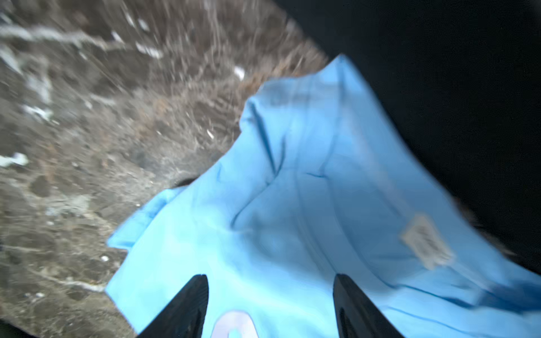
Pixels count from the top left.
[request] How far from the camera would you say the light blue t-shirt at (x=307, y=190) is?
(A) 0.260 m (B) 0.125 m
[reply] (B)
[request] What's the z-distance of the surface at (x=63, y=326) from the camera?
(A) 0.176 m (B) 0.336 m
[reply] (A)
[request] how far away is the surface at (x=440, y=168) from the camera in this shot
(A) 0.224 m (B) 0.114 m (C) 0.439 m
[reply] (B)
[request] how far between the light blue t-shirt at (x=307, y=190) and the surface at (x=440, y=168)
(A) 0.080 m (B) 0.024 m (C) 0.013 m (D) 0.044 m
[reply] (A)
